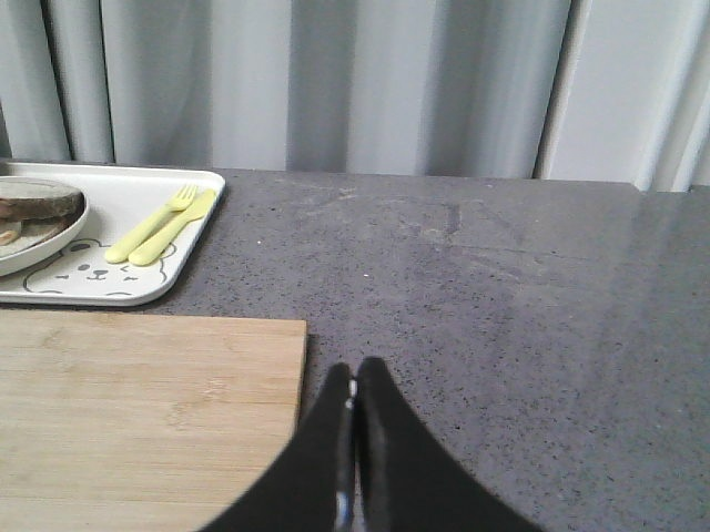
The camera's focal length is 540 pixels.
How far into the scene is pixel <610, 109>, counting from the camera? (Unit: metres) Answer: I'd estimate 0.663 metres.
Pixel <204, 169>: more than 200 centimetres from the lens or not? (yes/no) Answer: no
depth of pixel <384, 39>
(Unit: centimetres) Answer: Roughly 64.3 centimetres from the viewpoint.
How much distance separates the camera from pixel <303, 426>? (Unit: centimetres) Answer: That's 8.7 centimetres.
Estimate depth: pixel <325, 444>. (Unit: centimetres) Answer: 8.1 centimetres from the camera.
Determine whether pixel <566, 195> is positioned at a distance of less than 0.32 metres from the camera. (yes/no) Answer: no
